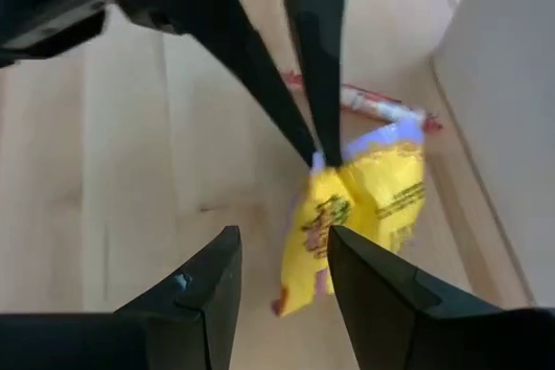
How much left-right adjustment before the fingers are lined up with the yellow wrapper (m)? A rough figure will do. Number only. Count left as positive.
-0.03
